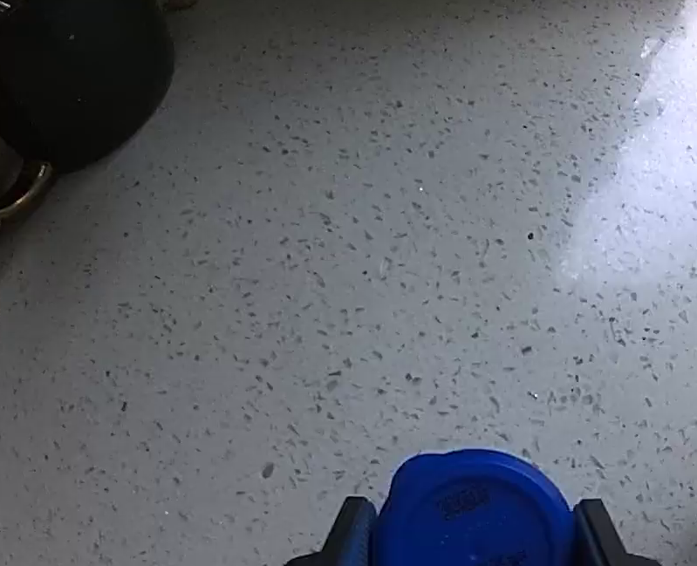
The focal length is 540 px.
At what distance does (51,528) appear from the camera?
0.158 meters

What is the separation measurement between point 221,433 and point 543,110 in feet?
0.530

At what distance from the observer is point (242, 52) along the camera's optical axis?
0.232 metres

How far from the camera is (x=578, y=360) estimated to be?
14.5 cm

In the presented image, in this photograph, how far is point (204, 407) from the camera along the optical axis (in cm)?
16.4

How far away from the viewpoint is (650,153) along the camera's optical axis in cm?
17.0

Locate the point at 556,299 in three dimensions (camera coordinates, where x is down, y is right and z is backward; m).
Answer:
(0.004, 0.064, -0.155)

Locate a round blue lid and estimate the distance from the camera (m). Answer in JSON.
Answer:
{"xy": [473, 547], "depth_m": 0.092}

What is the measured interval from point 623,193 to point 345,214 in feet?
0.315

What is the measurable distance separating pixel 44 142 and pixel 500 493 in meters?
0.220

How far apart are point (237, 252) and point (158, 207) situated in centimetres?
4.5

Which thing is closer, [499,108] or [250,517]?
[250,517]

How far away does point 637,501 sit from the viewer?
0.410ft

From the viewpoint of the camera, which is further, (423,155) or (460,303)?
(423,155)

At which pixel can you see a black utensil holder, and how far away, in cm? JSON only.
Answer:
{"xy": [70, 74], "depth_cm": 17.7}

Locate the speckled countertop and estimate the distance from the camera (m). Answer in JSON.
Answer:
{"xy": [375, 240], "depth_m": 0.176}

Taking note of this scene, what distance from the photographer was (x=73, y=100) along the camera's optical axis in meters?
0.188

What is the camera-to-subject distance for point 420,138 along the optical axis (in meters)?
0.191

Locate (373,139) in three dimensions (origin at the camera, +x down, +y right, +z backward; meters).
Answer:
(-0.054, 0.008, -0.194)

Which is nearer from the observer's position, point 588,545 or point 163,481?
point 588,545
